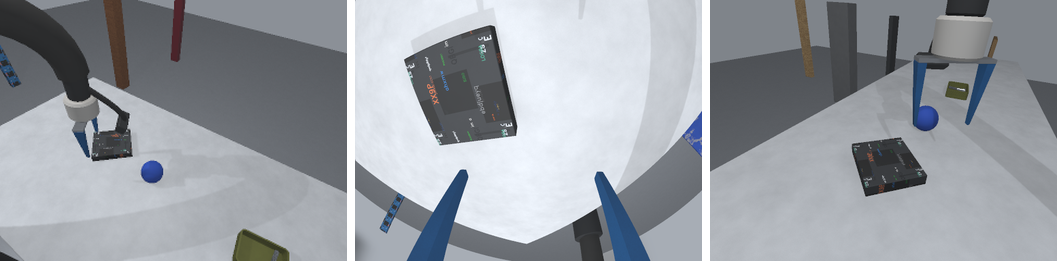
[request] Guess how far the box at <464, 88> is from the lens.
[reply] roughly 16.1 cm
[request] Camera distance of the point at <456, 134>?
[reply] roughly 19.4 cm
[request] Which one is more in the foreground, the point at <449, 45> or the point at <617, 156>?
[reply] the point at <449, 45>
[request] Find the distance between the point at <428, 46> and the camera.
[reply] roughly 15.3 cm
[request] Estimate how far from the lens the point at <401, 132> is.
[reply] roughly 22.3 cm
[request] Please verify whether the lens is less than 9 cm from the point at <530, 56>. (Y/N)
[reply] N
